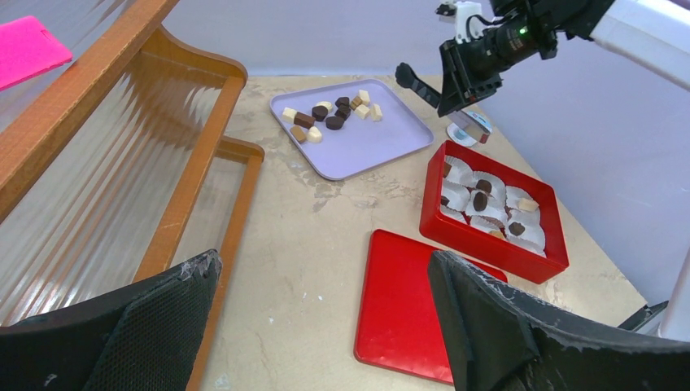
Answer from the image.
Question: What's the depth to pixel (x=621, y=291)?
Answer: 26.7 in

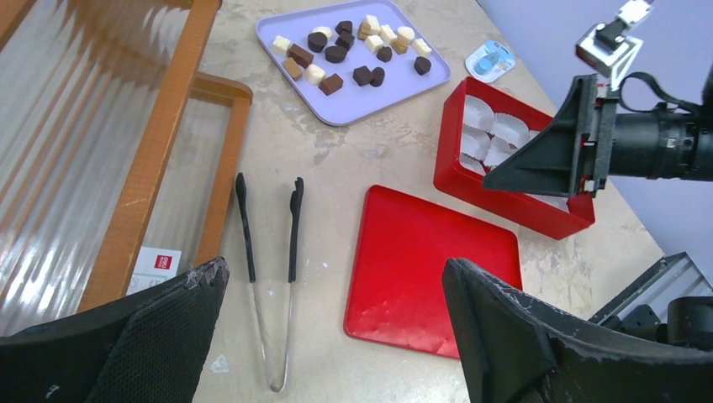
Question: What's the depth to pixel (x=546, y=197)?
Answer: 23.2 in

